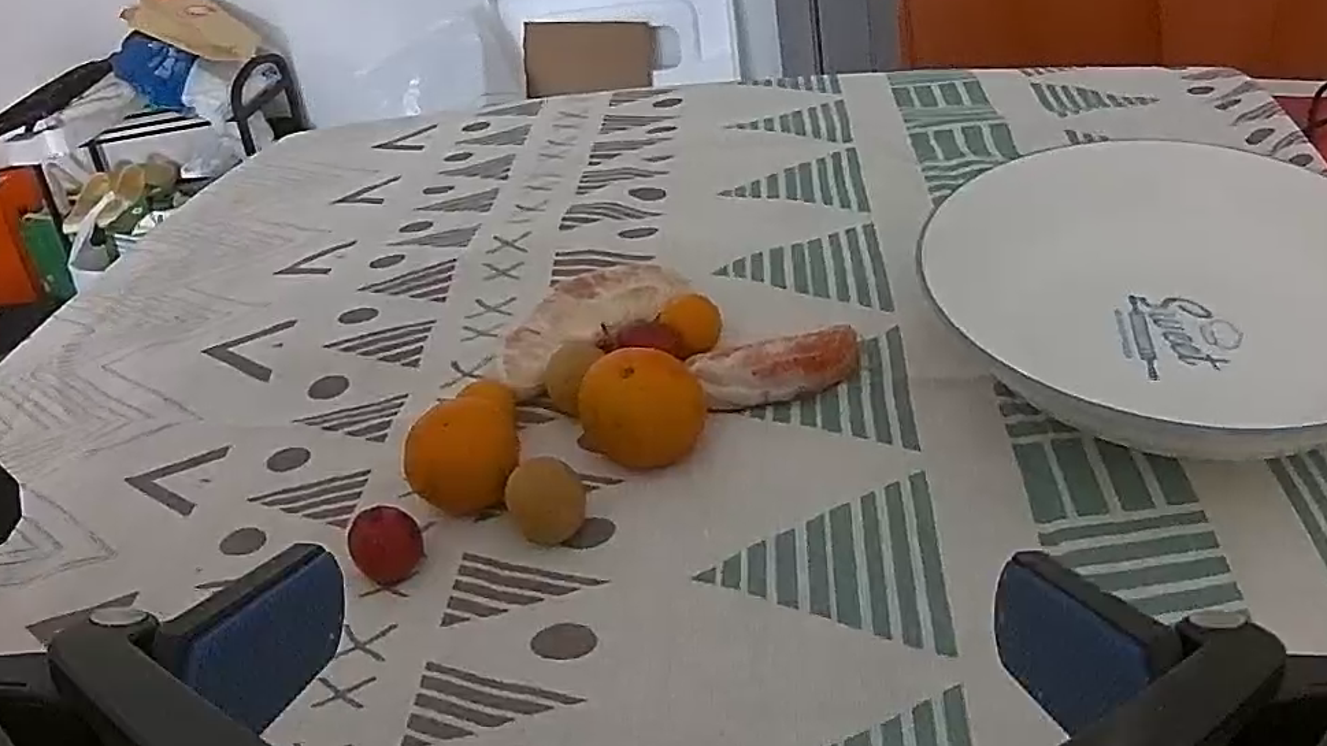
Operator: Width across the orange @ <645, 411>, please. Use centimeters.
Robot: 4.2 cm
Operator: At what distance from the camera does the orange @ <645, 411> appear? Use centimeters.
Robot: 33.0 cm
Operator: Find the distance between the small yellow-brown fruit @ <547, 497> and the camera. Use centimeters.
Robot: 31.4 cm
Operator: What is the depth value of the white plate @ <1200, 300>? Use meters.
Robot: 0.367 m
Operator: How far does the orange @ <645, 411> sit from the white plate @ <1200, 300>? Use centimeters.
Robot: 22.4 cm
